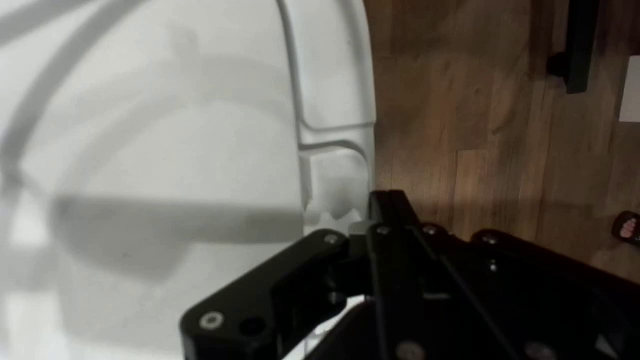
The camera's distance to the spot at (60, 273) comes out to twelve centimetres.
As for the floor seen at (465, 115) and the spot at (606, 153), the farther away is the spot at (606, 153).
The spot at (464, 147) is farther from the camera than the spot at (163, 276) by eighty-four centimetres.
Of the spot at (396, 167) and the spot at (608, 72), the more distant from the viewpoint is the spot at (608, 72).
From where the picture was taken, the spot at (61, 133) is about eleven centimetres away.
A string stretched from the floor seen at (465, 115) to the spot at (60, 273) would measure ninety-seven centimetres.
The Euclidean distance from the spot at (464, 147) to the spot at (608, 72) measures sixty centimetres.
